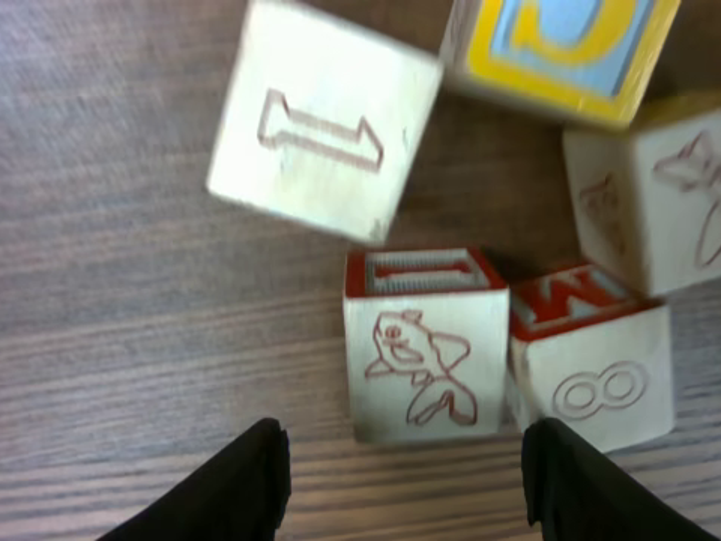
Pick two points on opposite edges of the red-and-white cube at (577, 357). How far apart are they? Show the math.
True size: about 3.1 cm
Opposite edges: (511, 357), (670, 357)
Apparent size = 670 - 511 = 159 px
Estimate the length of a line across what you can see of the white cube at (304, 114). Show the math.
True size: about 2.8 cm
Opposite edges: (230, 91), (414, 149)
Apparent size = sqrt((414 - 230)^2 + (149 - 91)^2) = 193 px
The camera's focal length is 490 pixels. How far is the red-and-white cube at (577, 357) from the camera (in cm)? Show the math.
Distance from the camera = focal length * true size / apparent size = 490 * 3.1 / 159 = 9.6 cm
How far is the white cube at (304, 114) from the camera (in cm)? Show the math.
Distance from the camera = focal length * true size / apparent size = 490 * 2.8 / 193 = 7.1 cm
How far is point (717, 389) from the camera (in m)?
0.136
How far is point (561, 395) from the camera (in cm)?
9.3
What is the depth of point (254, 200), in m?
0.076
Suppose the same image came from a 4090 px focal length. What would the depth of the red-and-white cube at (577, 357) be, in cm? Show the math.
Distance from the camera = focal length * true size / apparent size = 4090 * 3.1 / 159 = 79.7 cm
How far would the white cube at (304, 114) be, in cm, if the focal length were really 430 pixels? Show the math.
Distance from the camera = focal length * true size / apparent size = 430 * 2.8 / 193 = 6.2 cm
